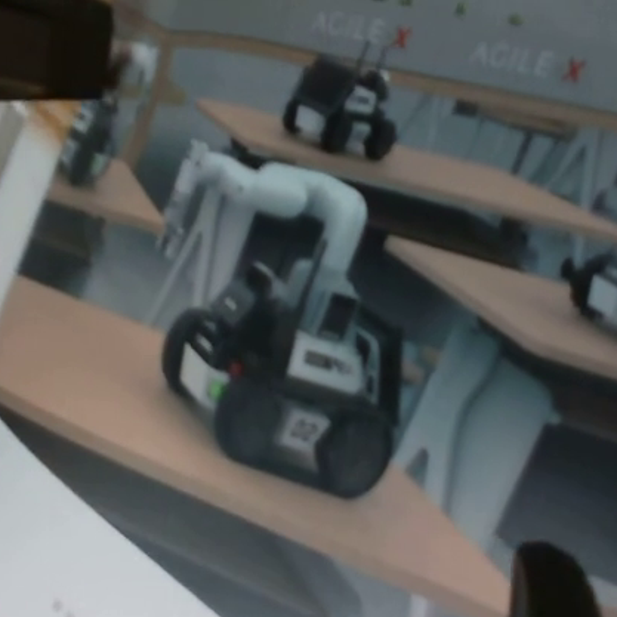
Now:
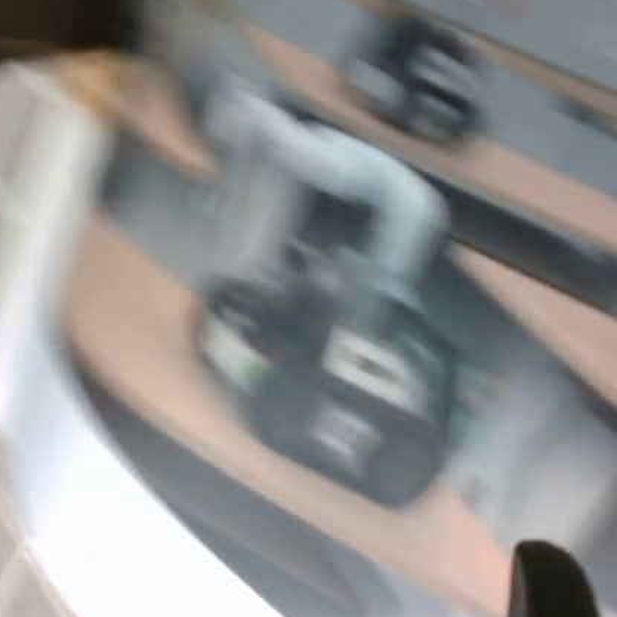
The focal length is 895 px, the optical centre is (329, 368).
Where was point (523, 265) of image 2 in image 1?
[444, 240]
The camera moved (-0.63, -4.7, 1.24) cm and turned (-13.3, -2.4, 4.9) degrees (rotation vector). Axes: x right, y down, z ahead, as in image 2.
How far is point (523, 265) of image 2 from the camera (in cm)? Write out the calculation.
Same point in image 1: (444, 240)
Lens distortion: small
With the camera's turn undone = (444, 240) rotated by (13.3, 2.4, -4.9) degrees = (470, 3)
Shift in y = 3 - 265 = -262 px
Pixels from centre = 3 - 368 = -365 px
Depth = (focal length × move down - pixels from centre × move ahead) / shift = (895 × (-4.7) - (-365) × 1.24) / (-262) = (-4206.5 - (-452.6)) / (-262) = -3753.9 / (-262) = 14.3 cm
